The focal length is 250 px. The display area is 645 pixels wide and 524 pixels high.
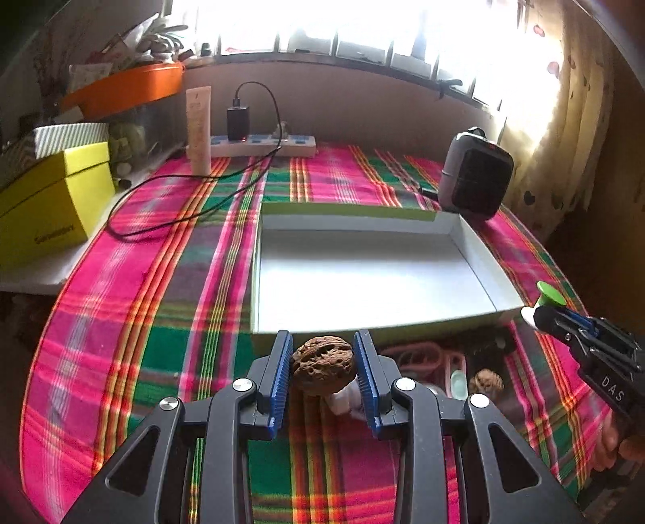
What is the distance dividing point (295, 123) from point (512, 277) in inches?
21.59

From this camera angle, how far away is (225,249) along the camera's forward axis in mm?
232

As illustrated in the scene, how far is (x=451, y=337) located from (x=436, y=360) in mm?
27

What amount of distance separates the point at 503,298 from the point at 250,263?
256 mm

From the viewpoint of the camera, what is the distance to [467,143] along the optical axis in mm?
275

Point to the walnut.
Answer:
(323, 366)

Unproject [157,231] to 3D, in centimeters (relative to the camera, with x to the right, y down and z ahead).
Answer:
(-19.1, -5.0, 23.9)

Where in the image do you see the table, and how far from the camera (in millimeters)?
[141, 323], 162 millimeters

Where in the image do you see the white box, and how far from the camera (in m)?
(369,282), 0.223 m

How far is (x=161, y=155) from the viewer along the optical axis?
414mm

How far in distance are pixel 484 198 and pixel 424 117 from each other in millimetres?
368

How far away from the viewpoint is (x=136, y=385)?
0.419 ft

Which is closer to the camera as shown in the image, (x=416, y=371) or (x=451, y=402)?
(x=451, y=402)

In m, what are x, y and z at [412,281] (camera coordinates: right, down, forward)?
(0.088, 0.007, 0.231)

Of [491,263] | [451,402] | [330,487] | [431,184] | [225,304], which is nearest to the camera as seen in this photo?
[451,402]

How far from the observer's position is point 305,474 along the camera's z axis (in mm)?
111

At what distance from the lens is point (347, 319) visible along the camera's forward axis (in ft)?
0.63

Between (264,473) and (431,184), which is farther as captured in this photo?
(431,184)

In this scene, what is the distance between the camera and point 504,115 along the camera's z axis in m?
0.49

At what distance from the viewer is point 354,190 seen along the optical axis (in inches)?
13.73
